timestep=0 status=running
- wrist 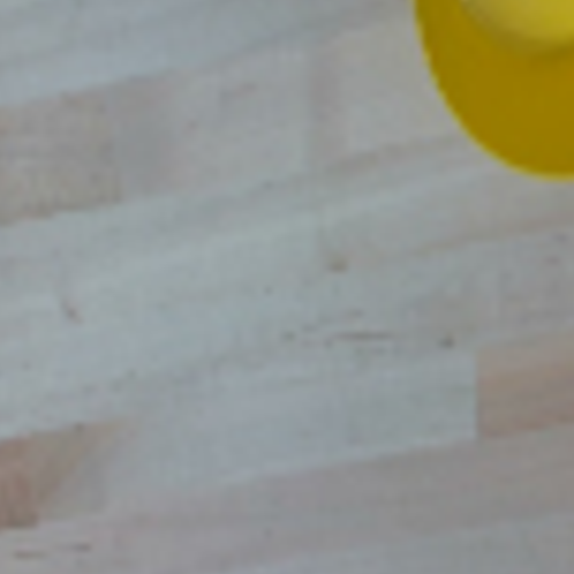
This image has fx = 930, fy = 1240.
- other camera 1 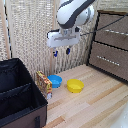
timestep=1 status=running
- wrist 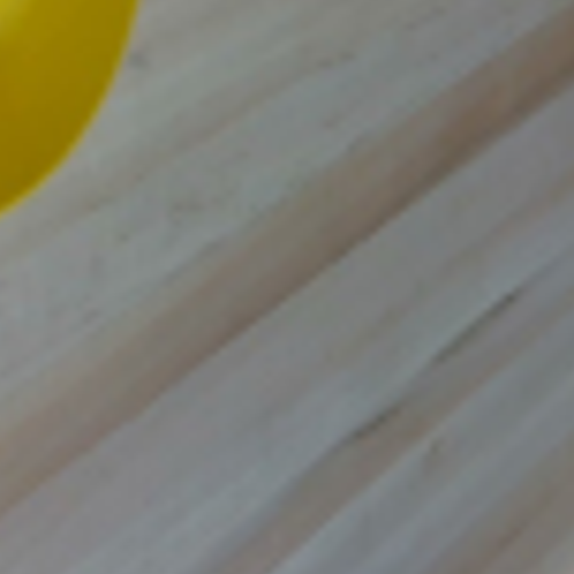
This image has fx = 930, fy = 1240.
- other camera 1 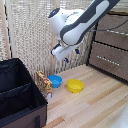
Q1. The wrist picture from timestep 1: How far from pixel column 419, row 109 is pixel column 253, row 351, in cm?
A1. Approx. 10.7 cm.

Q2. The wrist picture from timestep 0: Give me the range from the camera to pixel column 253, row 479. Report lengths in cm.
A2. Approx. 41.8 cm.

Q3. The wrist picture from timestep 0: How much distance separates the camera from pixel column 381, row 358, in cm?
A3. Approx. 39.4 cm.

